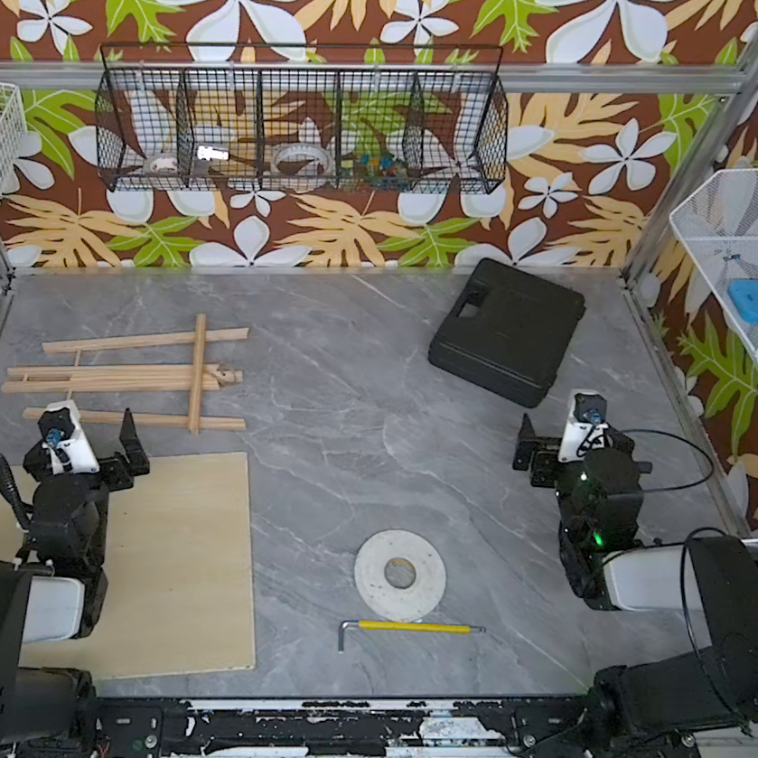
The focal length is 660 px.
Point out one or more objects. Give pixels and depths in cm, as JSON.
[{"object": "black plastic case", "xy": [506, 318], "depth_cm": 109.6}, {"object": "white tape roll", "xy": [388, 602], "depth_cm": 85.4}, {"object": "yellow handled hex key", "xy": [357, 624], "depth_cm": 83.7}]
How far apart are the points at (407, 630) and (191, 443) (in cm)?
39.9
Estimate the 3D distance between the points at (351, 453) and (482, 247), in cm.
49.4
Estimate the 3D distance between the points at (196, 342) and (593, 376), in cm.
65.6
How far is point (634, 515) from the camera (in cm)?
70.1
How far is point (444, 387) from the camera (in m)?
1.074
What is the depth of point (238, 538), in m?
0.912
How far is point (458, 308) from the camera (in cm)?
113.7
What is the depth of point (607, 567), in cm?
67.3
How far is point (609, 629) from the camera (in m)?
0.839
